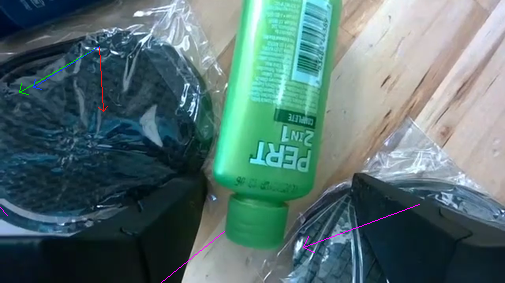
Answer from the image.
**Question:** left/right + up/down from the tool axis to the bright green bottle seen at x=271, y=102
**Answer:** 0.5 cm to the left and 4.1 cm up

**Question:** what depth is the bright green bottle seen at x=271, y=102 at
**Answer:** 7.5 cm

